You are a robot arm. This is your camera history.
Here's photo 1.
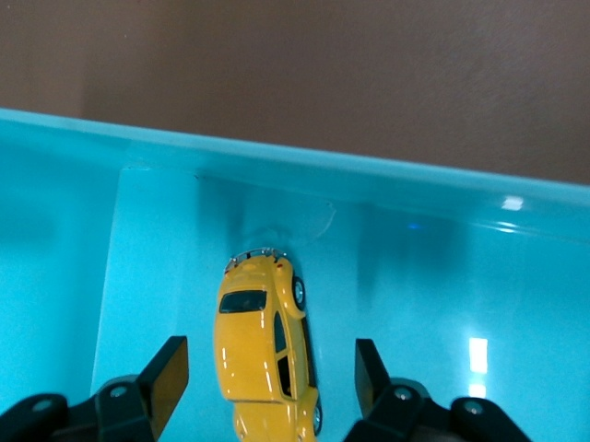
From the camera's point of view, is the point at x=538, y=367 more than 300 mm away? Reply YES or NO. NO
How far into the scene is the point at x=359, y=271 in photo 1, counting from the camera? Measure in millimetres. 198
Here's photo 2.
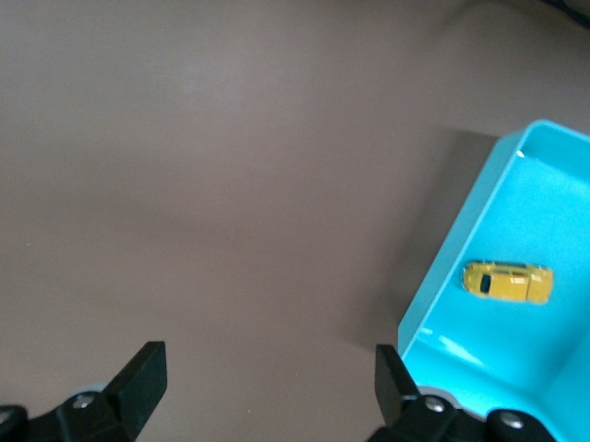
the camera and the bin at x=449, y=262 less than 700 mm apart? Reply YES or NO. YES
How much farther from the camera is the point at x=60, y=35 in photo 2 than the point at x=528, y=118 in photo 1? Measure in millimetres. 352
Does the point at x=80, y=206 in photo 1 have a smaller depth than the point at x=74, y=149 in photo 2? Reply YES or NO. YES
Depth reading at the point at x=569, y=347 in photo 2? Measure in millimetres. 477
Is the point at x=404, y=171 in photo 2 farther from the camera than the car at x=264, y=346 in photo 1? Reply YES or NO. YES
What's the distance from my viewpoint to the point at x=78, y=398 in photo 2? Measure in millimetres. 106
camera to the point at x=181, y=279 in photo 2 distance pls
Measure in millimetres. 564
